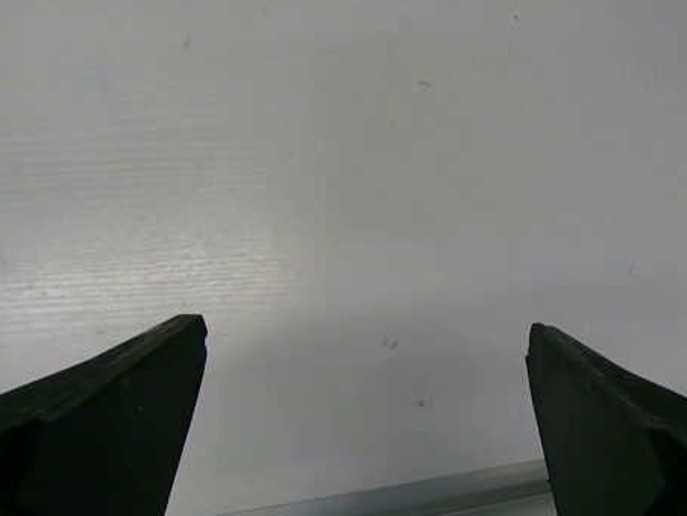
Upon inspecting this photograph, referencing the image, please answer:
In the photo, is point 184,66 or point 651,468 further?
point 184,66

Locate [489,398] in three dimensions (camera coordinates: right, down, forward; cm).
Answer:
(8.9, 8.5, 35.6)

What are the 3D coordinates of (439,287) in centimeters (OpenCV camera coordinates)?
(5.8, 1.8, 35.8)

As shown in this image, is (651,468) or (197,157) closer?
(651,468)

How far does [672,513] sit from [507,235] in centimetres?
30.5

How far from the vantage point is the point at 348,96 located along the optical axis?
362mm

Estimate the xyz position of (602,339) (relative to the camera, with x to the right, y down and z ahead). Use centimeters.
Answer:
(16.5, 5.2, 36.6)

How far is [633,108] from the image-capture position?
15.02 inches

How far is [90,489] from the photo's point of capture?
97 millimetres

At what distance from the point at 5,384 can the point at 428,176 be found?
263 millimetres

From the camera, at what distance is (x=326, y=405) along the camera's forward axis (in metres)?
0.346

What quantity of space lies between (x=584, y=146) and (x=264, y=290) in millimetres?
222

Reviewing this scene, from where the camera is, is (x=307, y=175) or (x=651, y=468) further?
(x=307, y=175)

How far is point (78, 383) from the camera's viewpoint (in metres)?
0.101

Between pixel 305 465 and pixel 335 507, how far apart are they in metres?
0.031

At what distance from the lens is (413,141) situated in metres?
0.364

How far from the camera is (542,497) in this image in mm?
358

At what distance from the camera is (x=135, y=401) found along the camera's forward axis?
0.113 metres

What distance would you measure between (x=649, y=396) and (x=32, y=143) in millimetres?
343

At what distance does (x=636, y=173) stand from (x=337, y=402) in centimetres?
24.2

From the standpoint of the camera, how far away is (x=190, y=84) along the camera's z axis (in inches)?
13.87
